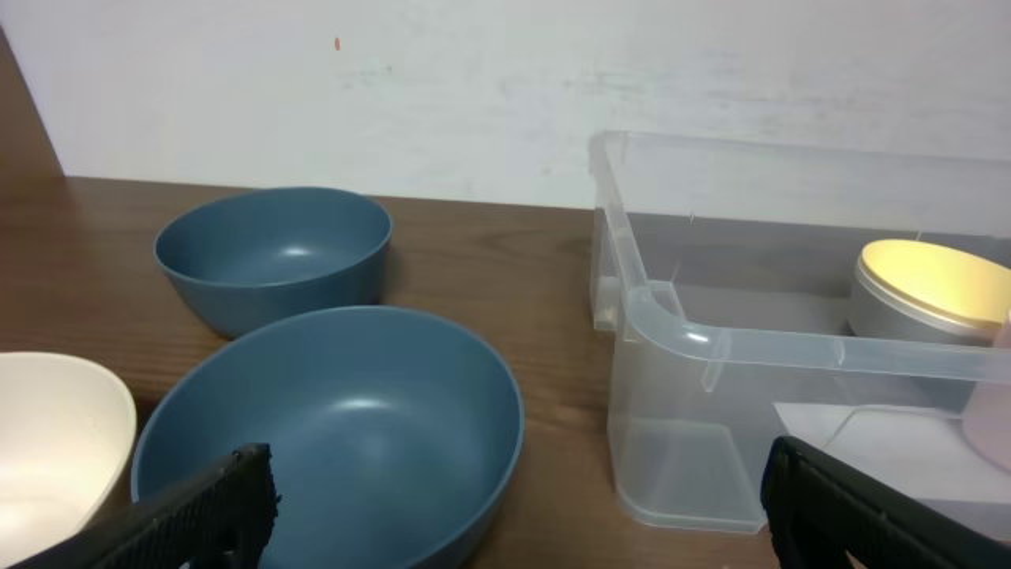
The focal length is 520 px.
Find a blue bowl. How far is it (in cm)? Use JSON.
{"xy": [272, 255], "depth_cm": 46.1}
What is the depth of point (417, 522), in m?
0.26
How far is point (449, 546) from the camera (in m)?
0.19
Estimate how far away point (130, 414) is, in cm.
23.0
